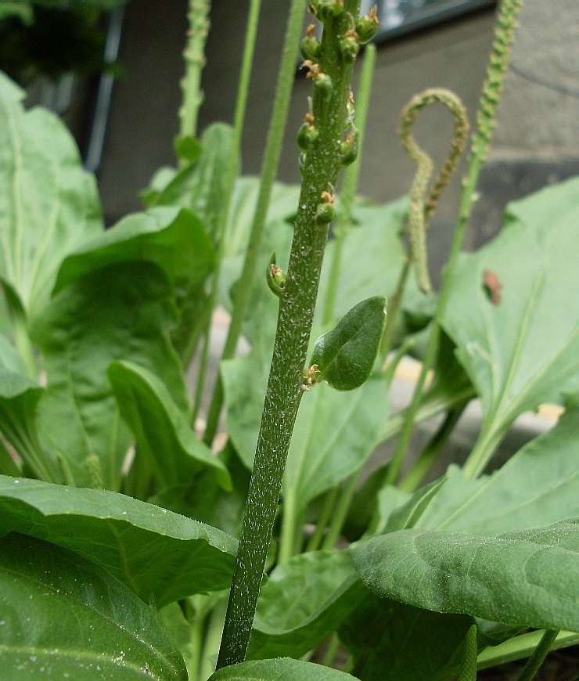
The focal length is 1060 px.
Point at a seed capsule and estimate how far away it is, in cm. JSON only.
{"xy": [275, 277], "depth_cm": 10.9}
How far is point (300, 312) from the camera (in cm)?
11.0
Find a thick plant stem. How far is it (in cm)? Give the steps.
Pixel: (293, 333)
Edges: (231, 662), (349, 0)
Span in pixels = sqrt((349 - 231)^2 + (662 - 0)^2) = 672 px
Physical span ≈ 7.1 cm
Depth = focal length * physical span / span in pixels = 1060 * 7.1 / 672 = 11.2 cm
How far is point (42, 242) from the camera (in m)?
0.215
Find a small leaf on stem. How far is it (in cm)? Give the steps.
Pixel: (350, 346)
Edges: (328, 383), (382, 296)
Span in pixels = sqrt((382 - 328)^2 + (383 - 296)^2) = 102 px
Physical span ≈ 1.1 cm
Depth = focal length * physical span / span in pixels = 1060 * 1.1 / 102 = 11.4 cm
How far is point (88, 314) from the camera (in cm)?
18.6
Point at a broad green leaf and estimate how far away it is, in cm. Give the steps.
Pixel: (320, 409)
Edges: (296, 501), (360, 210)
Span in pixels = sqrt((360 - 296)^2 + (501 - 210)^2) = 298 px
Physical span ≈ 5.1 cm
Depth = focal length * physical span / span in pixels = 1060 * 5.1 / 298 = 18.1 cm
